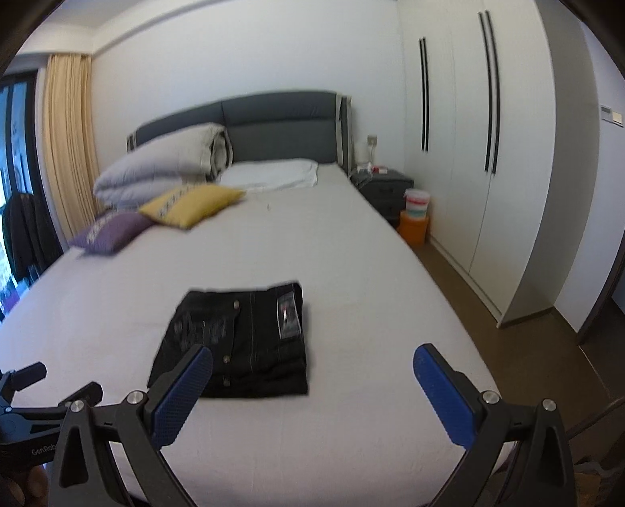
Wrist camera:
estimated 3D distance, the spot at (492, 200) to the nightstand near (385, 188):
3.8 ft
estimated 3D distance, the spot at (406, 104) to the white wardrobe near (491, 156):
5.4 ft
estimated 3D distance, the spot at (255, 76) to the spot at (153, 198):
5.7 ft
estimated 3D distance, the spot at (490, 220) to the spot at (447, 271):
2.2 ft
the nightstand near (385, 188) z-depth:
7.6 ft
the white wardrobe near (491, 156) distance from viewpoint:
4.0 ft
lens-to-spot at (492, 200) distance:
4.3 ft
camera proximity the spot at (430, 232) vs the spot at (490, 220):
the spot at (490, 220)
